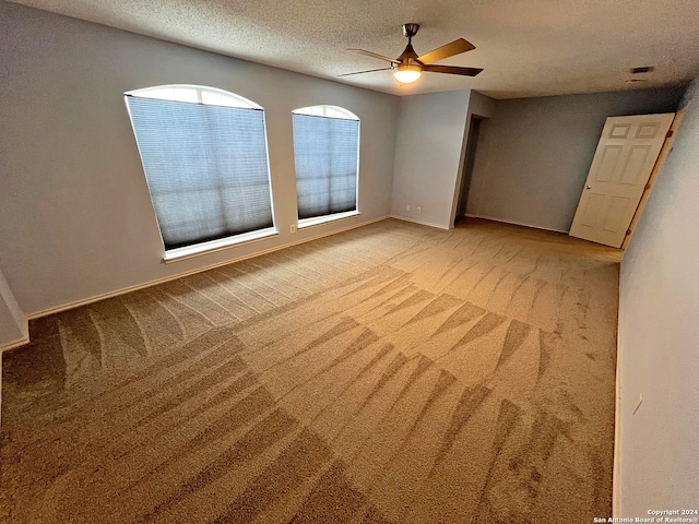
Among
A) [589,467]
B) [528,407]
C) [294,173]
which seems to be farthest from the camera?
[294,173]

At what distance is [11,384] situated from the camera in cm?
174

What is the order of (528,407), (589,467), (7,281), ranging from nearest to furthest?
(589,467), (528,407), (7,281)

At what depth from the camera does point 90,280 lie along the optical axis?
255 cm

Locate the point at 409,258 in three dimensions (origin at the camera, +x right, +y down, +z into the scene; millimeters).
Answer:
(862, -55, 3873)

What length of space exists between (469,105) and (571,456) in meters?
4.73

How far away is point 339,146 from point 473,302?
3.29m

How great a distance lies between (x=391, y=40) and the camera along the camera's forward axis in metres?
2.35

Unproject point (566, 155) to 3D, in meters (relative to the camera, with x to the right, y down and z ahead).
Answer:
(3.98, -1.95, 4.91)

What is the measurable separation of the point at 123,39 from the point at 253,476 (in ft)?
11.3

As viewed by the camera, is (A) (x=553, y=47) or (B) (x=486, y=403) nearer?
(B) (x=486, y=403)

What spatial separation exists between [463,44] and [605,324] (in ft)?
8.83

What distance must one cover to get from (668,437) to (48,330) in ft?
12.9

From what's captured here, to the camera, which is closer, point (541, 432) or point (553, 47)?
point (541, 432)

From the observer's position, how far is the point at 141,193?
2.67 metres

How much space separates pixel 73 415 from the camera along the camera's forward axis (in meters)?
1.57

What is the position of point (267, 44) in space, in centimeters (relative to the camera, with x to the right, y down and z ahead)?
(-78, -206, 252)

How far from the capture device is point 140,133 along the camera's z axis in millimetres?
2578

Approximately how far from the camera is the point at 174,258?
9.93 feet

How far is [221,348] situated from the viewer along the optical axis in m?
2.09

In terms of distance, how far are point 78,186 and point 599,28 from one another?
4.33 metres

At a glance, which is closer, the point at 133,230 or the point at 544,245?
the point at 133,230

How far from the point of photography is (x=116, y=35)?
2.25 m
